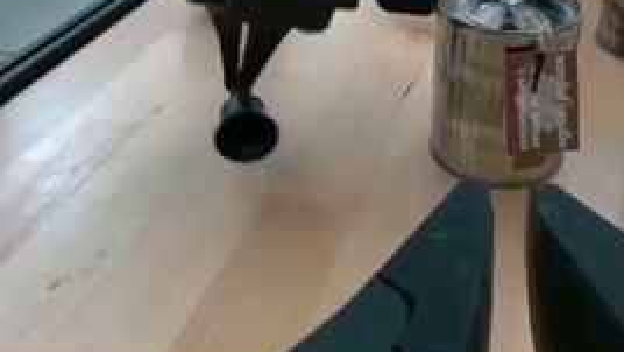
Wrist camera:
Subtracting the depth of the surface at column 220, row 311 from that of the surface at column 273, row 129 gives 0.090 meters.
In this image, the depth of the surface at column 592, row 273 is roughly 0.075 meters.
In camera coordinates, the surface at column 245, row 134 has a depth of 0.424 meters.
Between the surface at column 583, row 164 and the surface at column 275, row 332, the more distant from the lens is the surface at column 583, row 164.
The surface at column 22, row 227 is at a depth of 0.392 meters.
